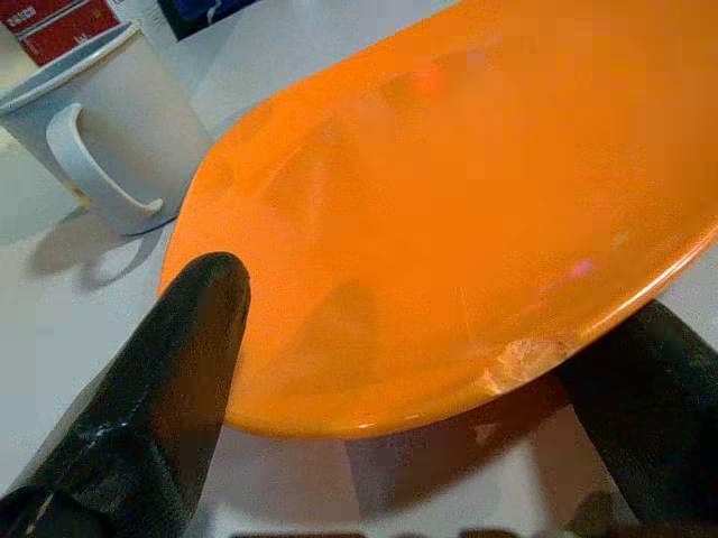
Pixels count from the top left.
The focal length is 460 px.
Operator: Compare the depth of pixel [480, 443] and pixel [352, 283]. Which is farther?
a. pixel [480, 443]
b. pixel [352, 283]
Robot: b
Operator: Compare the depth of pixel [609, 483] and pixel [91, 337]. Which is farther?
a. pixel [91, 337]
b. pixel [609, 483]
Robot: a
Operator: Compare the depth of pixel [605, 377] and pixel [256, 354]. Which is farther?
a. pixel [605, 377]
b. pixel [256, 354]
Robot: b
Operator: Camera distance of pixel [516, 504]?
a. 8.6 cm
b. 2.3 cm
c. 4.5 cm
Robot: a
Operator: What is the Euclidean distance between pixel [480, 443] and pixel [352, 283]?
a. 8.7 cm
b. 2.9 cm
c. 5.0 cm
Robot: c
